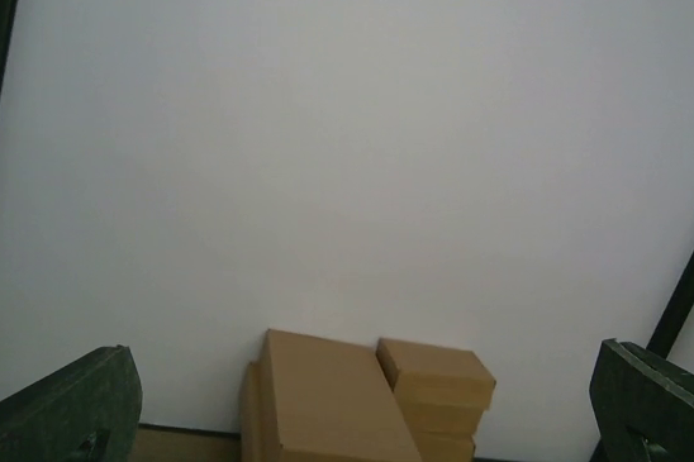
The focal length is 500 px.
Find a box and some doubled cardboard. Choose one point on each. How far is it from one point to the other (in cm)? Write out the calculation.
Box: at (334, 428), depth: about 61.4 cm
Doubled cardboard: at (252, 396), depth: about 71.5 cm
Gap across the image: about 12.5 cm
Depth gap = 71.5 - 61.4 = 10.1 cm
Distance = sqrt(gap across the image^2 + depth gap^2) = sqrt(12.5^2 + 10.1^2) = 16.1 cm
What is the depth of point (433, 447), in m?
0.798
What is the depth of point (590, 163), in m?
0.860
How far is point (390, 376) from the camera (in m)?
0.784
